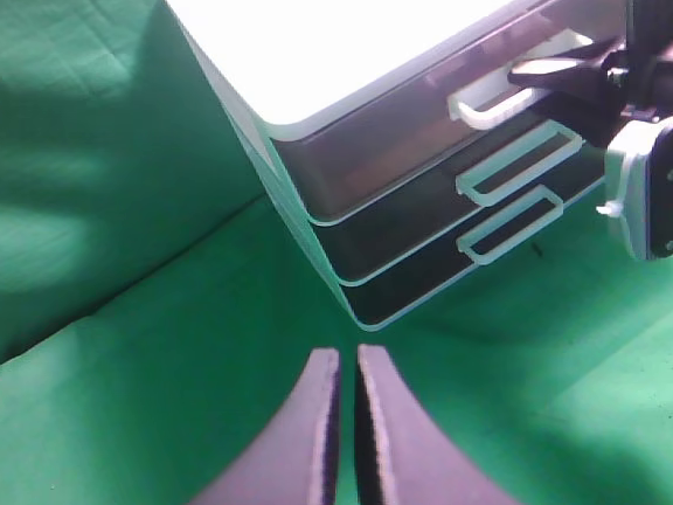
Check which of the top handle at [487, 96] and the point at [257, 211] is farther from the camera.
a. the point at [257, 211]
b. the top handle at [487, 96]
a. the point at [257, 211]
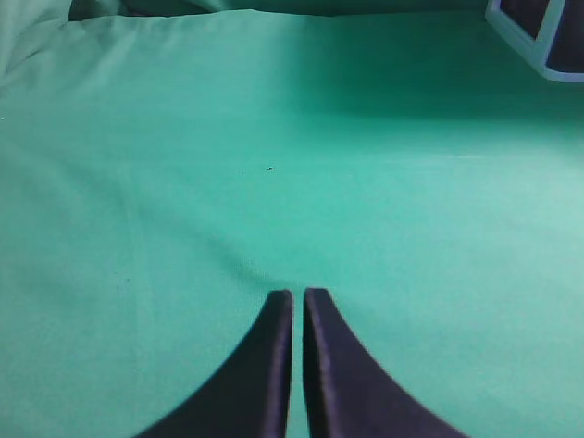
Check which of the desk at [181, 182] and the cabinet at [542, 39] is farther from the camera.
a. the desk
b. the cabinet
b. the cabinet
